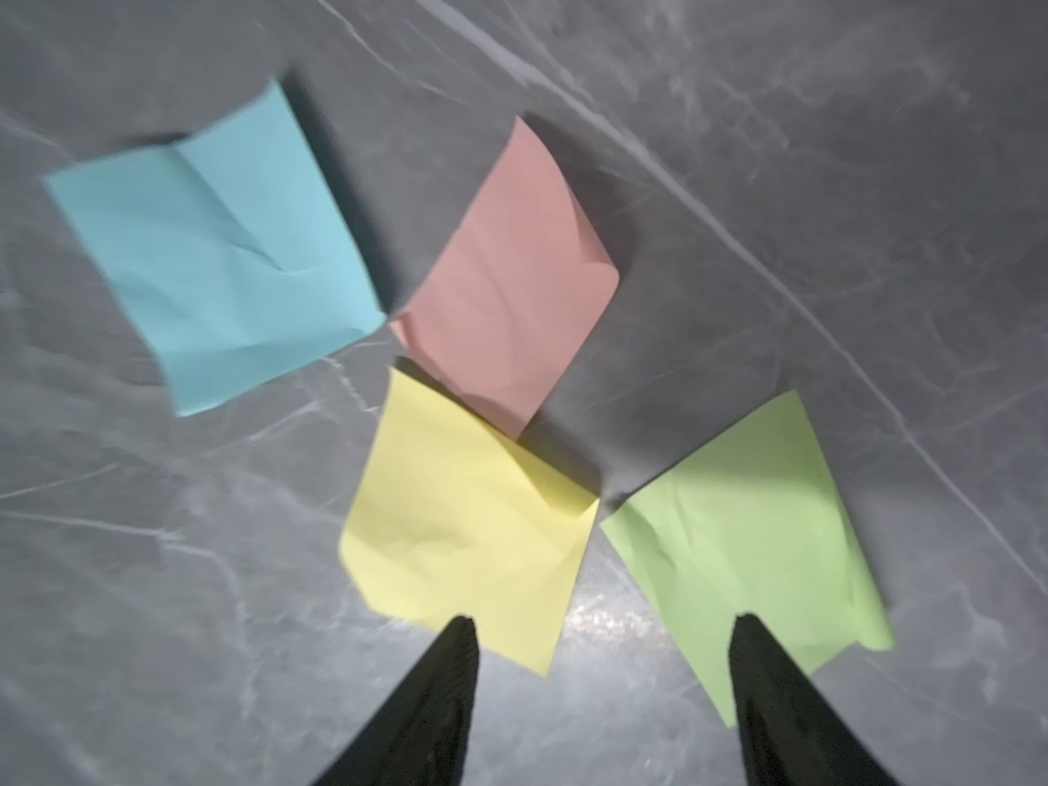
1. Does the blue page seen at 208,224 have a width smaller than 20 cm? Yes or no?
Yes
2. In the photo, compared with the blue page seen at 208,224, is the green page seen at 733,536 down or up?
Down
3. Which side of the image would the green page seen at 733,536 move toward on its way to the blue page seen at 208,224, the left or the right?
Left
